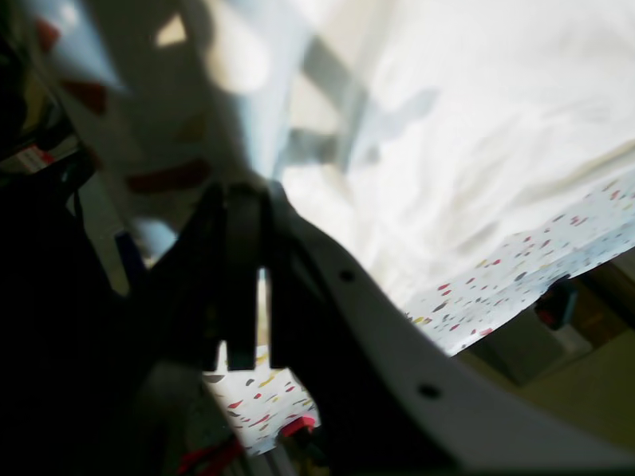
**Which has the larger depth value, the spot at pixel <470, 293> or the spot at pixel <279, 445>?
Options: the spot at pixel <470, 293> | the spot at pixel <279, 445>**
the spot at pixel <279, 445>

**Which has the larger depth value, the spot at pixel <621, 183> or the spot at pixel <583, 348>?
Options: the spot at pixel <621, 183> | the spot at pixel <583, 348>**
the spot at pixel <583, 348>

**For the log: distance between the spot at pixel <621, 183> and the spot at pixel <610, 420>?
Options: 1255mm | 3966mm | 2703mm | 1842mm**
1842mm

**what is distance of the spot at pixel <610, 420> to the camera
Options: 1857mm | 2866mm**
1857mm

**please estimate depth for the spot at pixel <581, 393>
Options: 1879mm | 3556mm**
1879mm

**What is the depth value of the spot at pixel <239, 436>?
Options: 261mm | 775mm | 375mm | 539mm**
375mm

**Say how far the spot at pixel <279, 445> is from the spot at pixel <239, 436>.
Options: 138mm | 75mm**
138mm

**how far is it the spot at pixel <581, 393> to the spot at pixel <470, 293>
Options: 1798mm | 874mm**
1798mm

